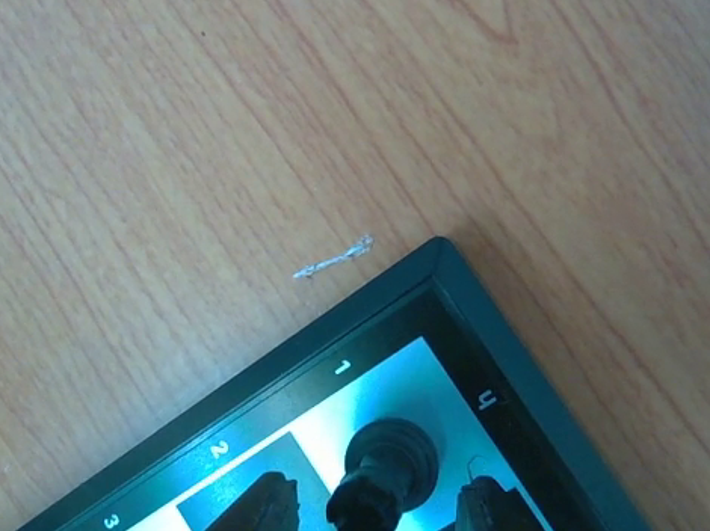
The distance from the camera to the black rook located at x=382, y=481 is 8.9 centimetres.
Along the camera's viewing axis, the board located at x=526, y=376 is 10.6 centimetres out.
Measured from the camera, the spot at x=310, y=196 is 13.3 centimetres away.
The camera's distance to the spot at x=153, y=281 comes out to 14.3 centimetres.
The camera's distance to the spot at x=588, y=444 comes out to 10.4 centimetres.
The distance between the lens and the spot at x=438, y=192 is 12.6 centimetres.
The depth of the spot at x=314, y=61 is 13.3 centimetres.
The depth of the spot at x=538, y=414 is 10.5 centimetres.
